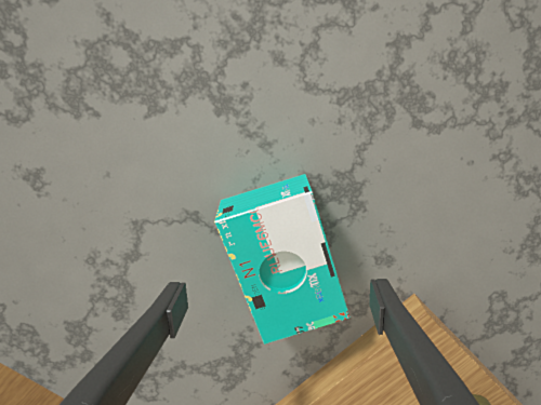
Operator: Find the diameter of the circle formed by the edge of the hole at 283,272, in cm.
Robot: Roughly 2.6 centimeters
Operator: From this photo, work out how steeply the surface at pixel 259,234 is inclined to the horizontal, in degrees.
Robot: Roughly 0°
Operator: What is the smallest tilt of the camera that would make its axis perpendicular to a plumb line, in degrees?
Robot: Roughly 70°
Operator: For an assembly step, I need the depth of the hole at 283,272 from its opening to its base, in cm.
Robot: Roughly 0.5 centimeters
